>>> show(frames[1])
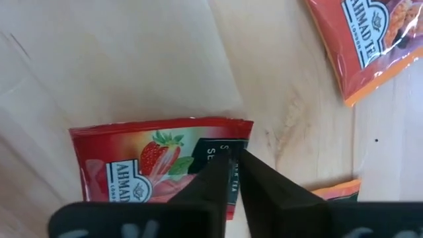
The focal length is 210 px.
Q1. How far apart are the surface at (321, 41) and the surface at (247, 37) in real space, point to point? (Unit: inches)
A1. 1.3 inches

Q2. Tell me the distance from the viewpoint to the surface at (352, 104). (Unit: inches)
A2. 4.2 inches

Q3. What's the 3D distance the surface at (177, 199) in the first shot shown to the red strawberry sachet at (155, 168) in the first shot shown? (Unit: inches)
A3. 1.4 inches

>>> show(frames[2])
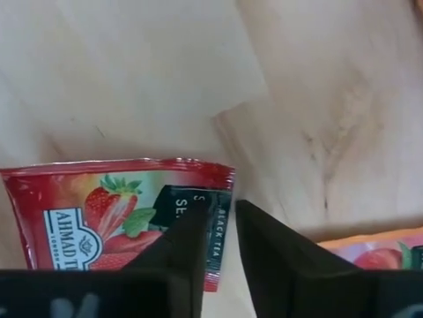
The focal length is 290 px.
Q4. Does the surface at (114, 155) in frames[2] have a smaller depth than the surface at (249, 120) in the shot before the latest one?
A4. yes

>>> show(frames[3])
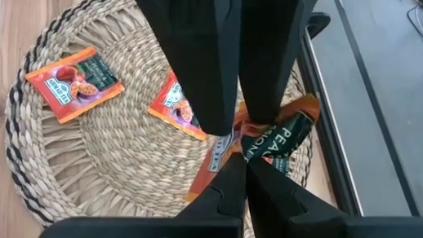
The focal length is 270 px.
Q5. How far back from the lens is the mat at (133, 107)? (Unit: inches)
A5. 12.3 inches

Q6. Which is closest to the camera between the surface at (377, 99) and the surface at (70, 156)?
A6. the surface at (70, 156)

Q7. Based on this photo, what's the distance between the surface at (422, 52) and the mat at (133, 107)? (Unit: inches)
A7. 119.2 inches

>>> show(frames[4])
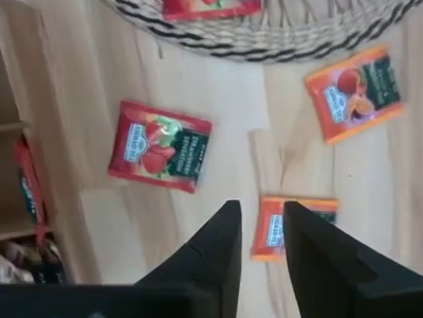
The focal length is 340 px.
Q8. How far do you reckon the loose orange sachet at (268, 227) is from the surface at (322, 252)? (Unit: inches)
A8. 10.0 inches

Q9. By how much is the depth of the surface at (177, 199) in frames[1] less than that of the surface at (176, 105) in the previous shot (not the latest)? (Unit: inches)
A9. 10.6 inches

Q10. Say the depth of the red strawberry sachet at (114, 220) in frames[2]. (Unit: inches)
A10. 3.3 inches

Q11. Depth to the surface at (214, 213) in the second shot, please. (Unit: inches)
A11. 3.5 inches

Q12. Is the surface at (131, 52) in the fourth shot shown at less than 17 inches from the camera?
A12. yes

